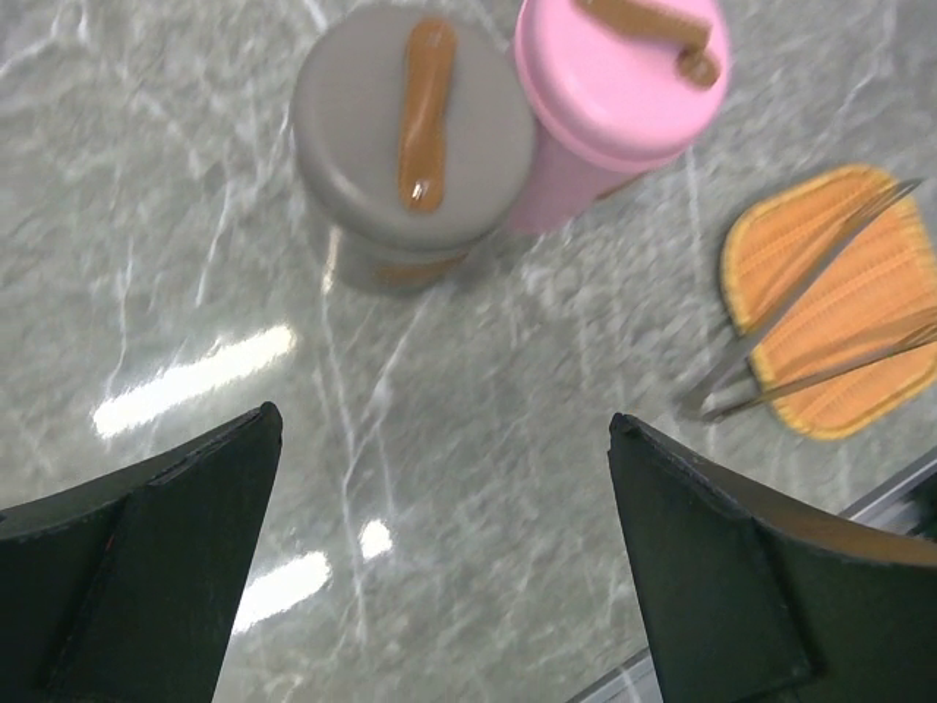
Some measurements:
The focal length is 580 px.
Q1. What is the depth value of the pink lid at pixel [609, 94]? (Unit: metres) Format: JSON
A1. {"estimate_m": 0.259}

Q2. how far left-right is the pink lid at pixel [609, 94] relative to the hand
(Unit: metres) Format: JSON Count left as positive.
A2. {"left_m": -0.069}

